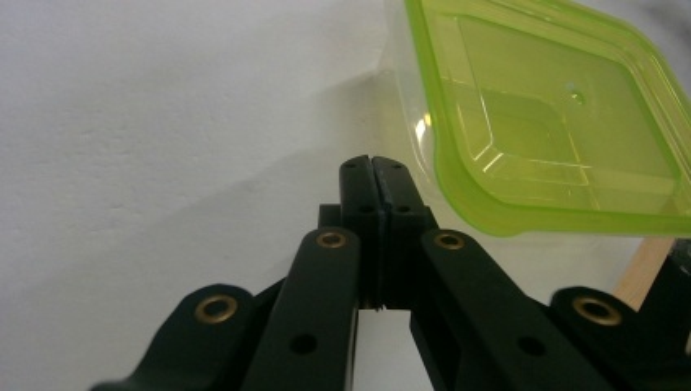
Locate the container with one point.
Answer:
(546, 121)

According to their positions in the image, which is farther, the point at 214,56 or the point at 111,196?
the point at 214,56

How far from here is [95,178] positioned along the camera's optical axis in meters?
0.10

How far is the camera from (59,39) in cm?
11.7

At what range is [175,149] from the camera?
118 millimetres

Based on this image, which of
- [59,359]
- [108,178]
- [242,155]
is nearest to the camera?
[59,359]

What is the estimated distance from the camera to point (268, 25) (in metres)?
0.16

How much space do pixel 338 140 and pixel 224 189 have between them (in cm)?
5.0

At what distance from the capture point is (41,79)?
0.361 ft

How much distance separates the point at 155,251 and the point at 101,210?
0.063 ft

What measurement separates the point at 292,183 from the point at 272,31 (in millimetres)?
74

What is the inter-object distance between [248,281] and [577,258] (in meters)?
0.16

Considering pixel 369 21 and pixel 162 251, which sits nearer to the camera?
pixel 162 251

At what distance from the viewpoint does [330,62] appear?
16.1 centimetres

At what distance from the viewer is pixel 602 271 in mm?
176

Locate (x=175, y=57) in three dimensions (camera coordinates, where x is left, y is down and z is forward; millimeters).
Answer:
(64, -52, 131)

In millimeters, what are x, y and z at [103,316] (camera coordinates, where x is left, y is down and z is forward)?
(63, 32, 92)

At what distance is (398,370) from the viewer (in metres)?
0.12
